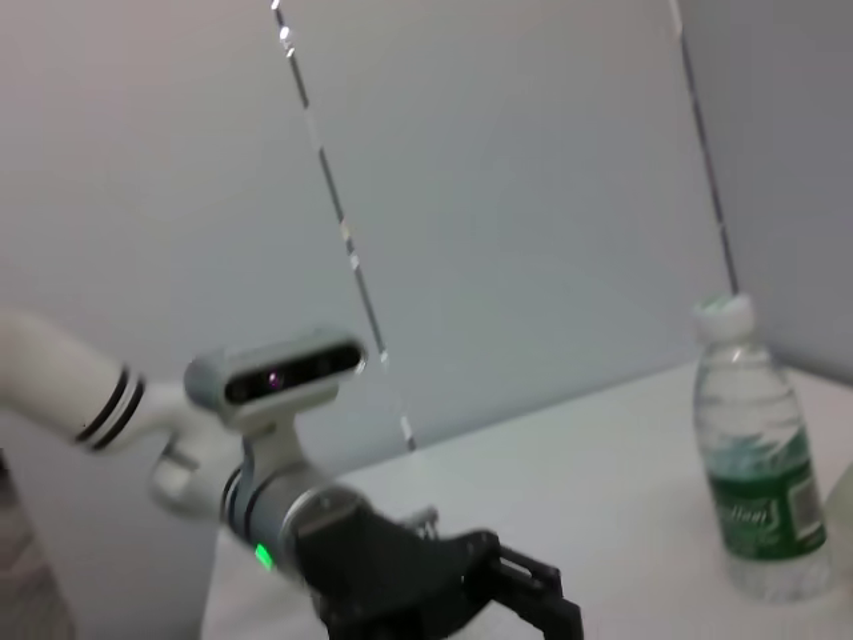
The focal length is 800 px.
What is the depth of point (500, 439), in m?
0.843
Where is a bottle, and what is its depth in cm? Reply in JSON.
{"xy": [748, 468], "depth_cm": 44.8}
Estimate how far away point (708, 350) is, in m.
0.459
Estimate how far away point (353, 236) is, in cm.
83.4
